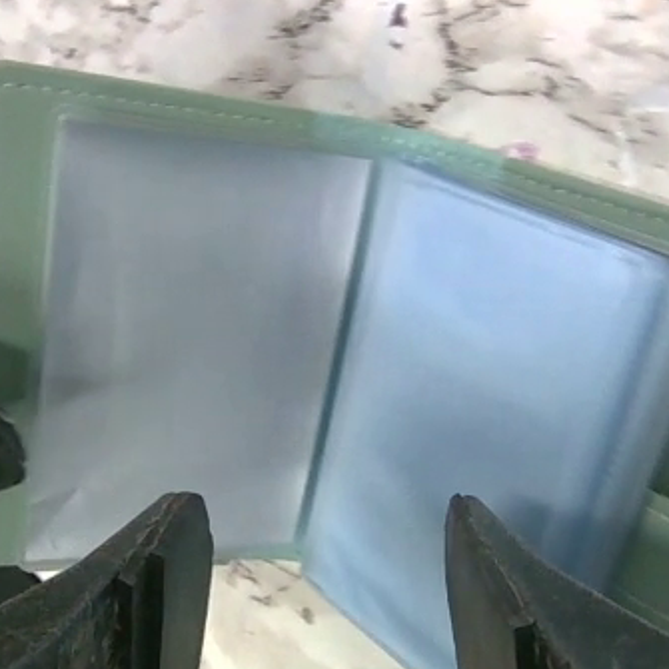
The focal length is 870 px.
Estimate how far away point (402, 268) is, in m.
0.160
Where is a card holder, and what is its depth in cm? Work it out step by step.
Position in the image: (362, 380)
Edge pixels: (309, 582), (414, 131)
Apparent size = sqrt((414 - 309)^2 + (582 - 131)^2) = 463 px
Actual size: about 9.9 cm
Distance = focal length * actual size / apparent size = 870 * 9.9 / 463 = 18.6 cm
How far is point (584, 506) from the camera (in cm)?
14.3
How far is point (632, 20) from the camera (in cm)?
14.2
